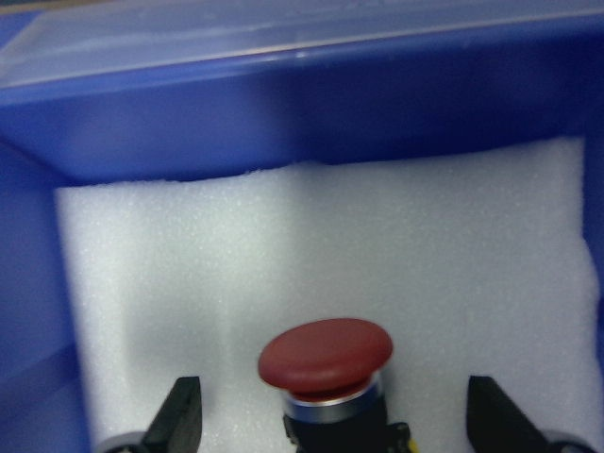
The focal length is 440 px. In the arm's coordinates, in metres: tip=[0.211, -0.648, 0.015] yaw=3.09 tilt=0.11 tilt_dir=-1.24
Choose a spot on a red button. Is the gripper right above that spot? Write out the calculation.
Red button: at (327, 351)
Where the gripper would land: (338, 385)
Error right in the picture ≈ -0.003 m
Error up in the picture ≈ 0.026 m
Picture right, in the arm's axes = (cos(yaw), sin(yaw)) = (cos(3.09), sin(3.09)) = (-0.999, 0.052)
Picture up, in the arm's axes = (-sin(yaw), cos(yaw)) = (-0.052, -0.999)
Move = error right × picture right + error up × picture up = -0.003 × (-0.999, 0.052) + 0.026 × (-0.052, -0.999) = (0.002, -0.026) m
New position = tip + move = (0.211, -0.648) + (0.002, -0.026) = (0.213, -0.674) m
Distance to move = √(0.002² + (-0.026)²) = 0.026 m
Lined up (within 0.02 m)? 0.026 ≥ 0.02, so no
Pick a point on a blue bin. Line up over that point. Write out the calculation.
Blue bin: at (282, 103)
Where the gripper would land: (338, 385)
Error right in the picture ≈ -0.014 m
Error up in the picture ≈ 0.091 m
Picture right, in the arm's axes = (cos(yaw), sin(yaw)) = (cos(3.09), sin(3.09)) = (-0.999, 0.052)
Picture up, in the arm's axes = (-sin(yaw), cos(yaw)) = (-0.052, -0.999)
Move = error right × picture right + error up × picture up = -0.014 × (-0.999, 0.052) + 0.091 × (-0.052, -0.999) = (0.009, -0.092) m
New position = tip + move = (0.211, -0.648) + (0.009, -0.092) = (0.220, -0.740) m
Distance to move = √(0.009² + (-0.092)²) = 0.092 m
Lined up before the move (within 0.02 m)? 0.092 ≥ 0.02, so no
